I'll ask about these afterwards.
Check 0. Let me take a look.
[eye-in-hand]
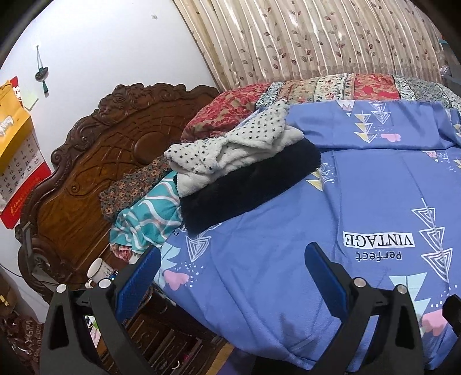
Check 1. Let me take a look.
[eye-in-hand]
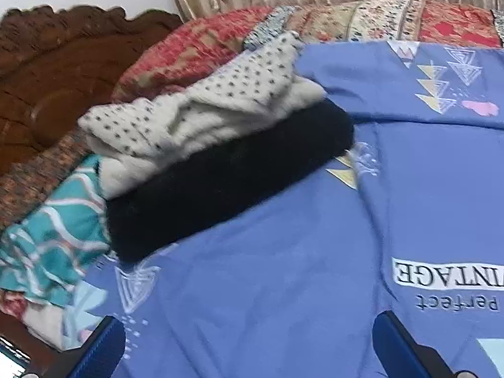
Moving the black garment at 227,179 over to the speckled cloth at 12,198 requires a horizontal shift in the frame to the left.
